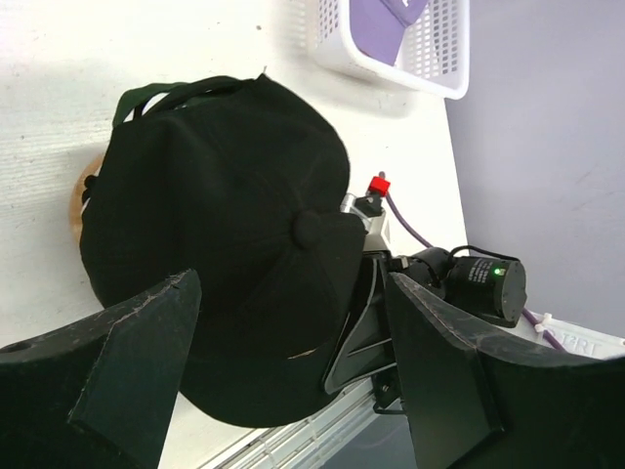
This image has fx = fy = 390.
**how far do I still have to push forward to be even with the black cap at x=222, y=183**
Around 5.7 centimeters forward.

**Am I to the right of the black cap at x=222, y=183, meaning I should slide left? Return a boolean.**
true

